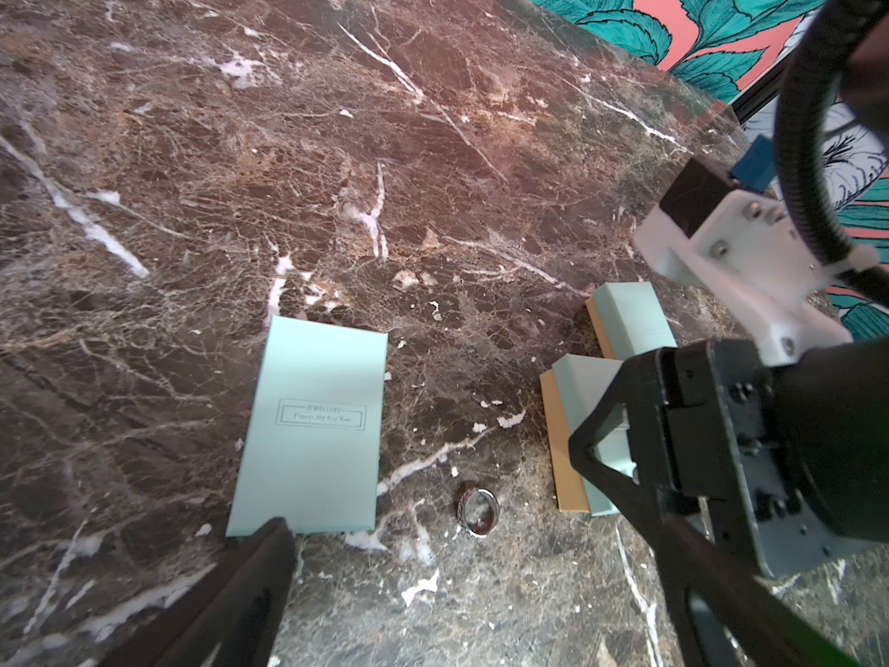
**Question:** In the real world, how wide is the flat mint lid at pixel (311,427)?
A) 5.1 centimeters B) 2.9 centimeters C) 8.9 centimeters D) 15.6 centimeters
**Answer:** A

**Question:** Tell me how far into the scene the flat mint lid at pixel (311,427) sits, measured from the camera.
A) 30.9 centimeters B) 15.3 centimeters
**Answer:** B

